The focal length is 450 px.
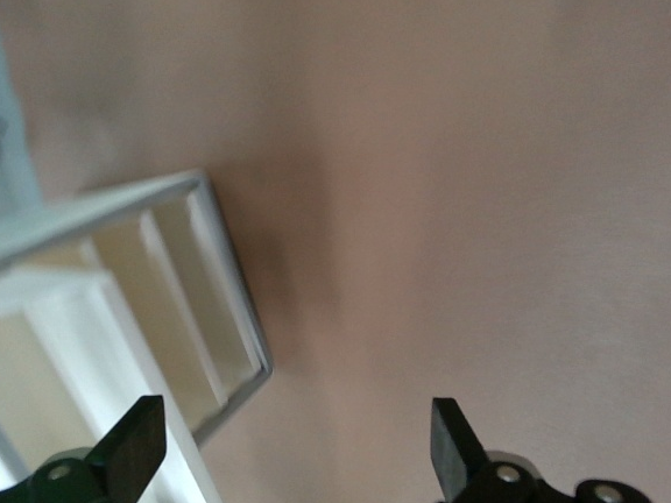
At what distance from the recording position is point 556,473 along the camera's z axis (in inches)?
16.49

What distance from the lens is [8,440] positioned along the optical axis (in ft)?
1.17

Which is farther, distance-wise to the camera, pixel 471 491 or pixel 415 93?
pixel 415 93

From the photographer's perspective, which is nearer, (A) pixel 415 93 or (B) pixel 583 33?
(B) pixel 583 33

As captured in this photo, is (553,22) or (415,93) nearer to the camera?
(553,22)

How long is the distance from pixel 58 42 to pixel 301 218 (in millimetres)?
410

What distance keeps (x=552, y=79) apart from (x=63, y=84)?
1.991ft

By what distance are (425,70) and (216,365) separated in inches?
16.04

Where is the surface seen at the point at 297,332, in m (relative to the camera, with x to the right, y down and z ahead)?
(-0.046, 0.098, 0.544)

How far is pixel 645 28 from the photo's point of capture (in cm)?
25.7

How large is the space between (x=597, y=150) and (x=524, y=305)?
13.2cm

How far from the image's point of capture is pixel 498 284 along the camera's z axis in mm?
372

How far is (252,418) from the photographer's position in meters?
0.69

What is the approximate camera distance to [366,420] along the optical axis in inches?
21.32

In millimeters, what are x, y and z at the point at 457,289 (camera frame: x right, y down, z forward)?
(106, 33, 396)

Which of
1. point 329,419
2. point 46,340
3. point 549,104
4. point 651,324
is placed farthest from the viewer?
point 329,419

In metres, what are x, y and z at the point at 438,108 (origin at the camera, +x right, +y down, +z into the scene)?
(0.077, -0.107, 0.340)

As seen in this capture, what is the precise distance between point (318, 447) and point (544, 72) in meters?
0.53

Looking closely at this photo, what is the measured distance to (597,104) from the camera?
0.28 m

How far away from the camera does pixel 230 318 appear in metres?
0.56

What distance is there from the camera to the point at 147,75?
1.647 ft

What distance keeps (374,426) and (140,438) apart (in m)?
0.45

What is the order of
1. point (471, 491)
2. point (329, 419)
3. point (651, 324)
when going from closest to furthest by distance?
point (471, 491)
point (651, 324)
point (329, 419)
